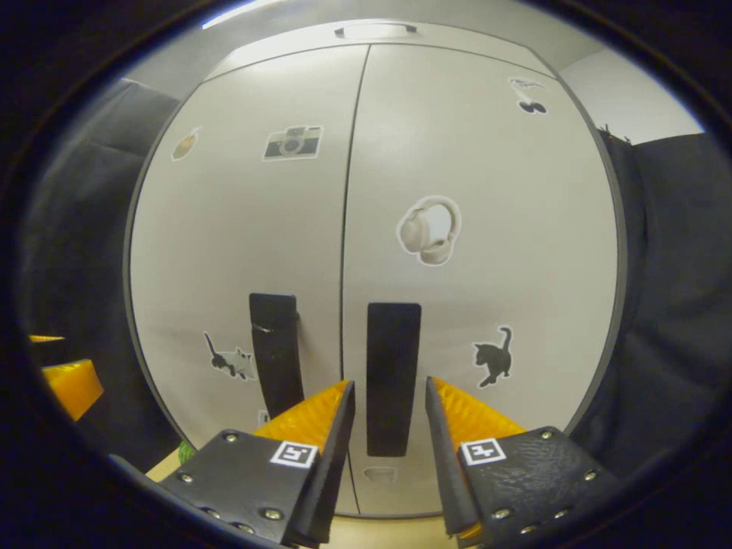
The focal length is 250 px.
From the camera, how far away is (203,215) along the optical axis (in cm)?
16.0

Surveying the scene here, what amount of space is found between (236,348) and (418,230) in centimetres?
16.3

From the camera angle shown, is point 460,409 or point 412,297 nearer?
point 460,409

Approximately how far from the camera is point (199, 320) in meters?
0.163

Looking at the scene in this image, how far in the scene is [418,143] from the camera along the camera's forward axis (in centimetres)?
14.7

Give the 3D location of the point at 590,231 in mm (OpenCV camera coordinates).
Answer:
(185, -43, 136)

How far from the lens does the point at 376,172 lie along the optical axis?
0.150 meters

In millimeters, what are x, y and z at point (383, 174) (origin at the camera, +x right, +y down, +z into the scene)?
(11, -75, 150)

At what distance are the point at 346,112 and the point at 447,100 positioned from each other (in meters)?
0.083

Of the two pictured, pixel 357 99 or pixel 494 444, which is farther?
pixel 357 99

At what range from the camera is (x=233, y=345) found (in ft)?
0.527

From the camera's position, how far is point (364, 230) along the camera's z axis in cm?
15.2

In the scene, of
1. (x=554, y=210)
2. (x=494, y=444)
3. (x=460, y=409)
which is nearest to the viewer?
(x=494, y=444)

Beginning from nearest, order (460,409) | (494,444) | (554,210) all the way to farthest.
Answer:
1. (494,444)
2. (460,409)
3. (554,210)

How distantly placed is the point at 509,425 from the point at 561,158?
22.6 centimetres

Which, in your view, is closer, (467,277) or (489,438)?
(489,438)

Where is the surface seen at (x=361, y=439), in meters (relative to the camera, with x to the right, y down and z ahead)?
(-0.007, 0.152, 0.157)

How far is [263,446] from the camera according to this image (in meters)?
0.059

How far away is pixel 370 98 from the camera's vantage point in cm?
14.8

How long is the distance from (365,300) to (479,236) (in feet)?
0.287

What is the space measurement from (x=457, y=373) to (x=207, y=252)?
211 millimetres

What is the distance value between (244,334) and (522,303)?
7.93 inches

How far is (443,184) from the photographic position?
146 millimetres
